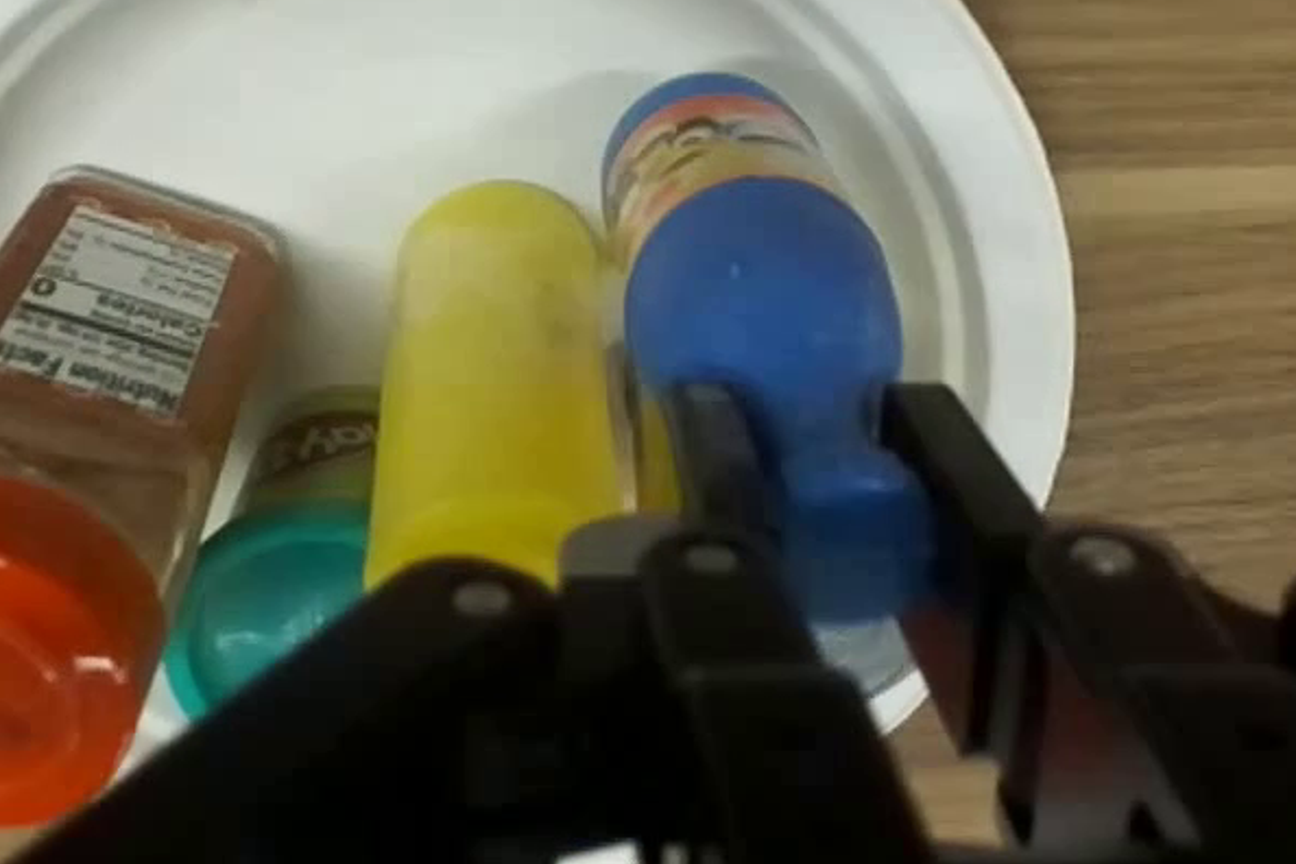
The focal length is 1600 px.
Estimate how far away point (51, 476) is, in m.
0.195
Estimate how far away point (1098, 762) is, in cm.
10.8
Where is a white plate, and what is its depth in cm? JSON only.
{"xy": [319, 3], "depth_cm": 25.8}
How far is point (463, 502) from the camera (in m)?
0.193
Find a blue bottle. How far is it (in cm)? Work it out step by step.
Pixel: (747, 247)
Edges: (635, 369), (900, 328)
Apparent size = √((900 − 635)² + (369 − 328)²) = 268 px
Real size ≈ 3.0 cm
Distance = focal length × real size ÷ apparent size = 1600 × 3.0 ÷ 268 = 17.9 cm
